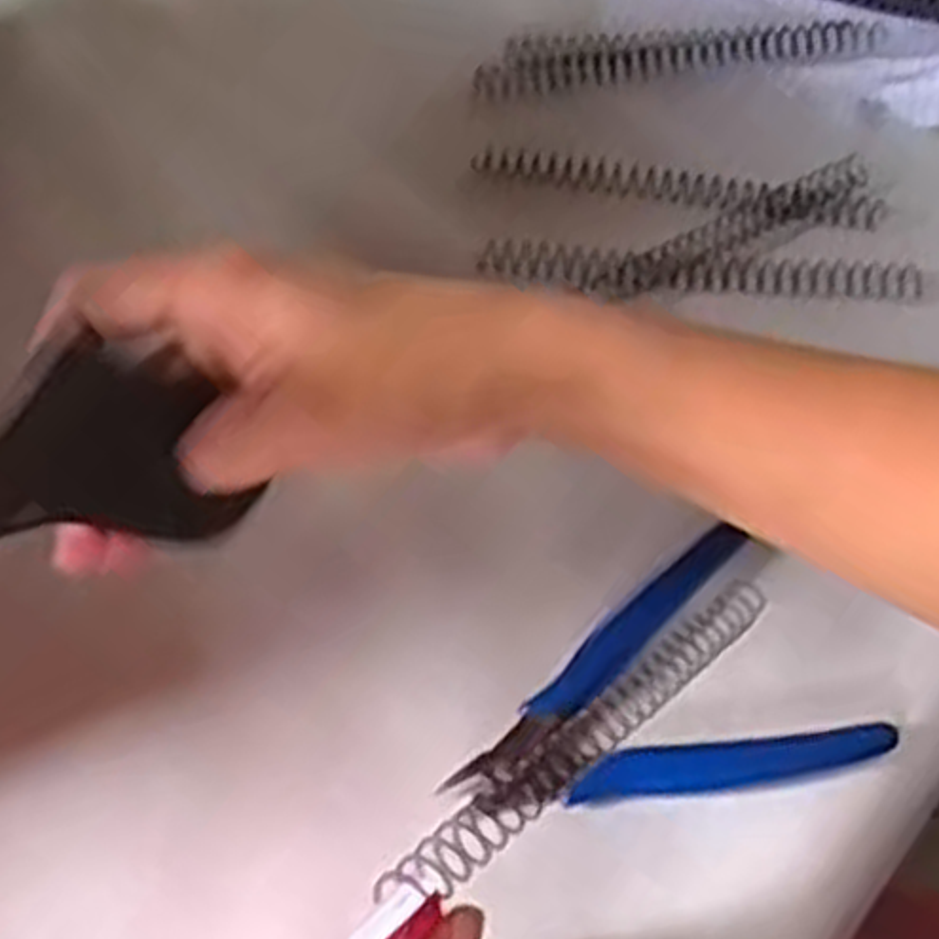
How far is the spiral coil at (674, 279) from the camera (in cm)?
51.7
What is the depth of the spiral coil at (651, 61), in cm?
58.7
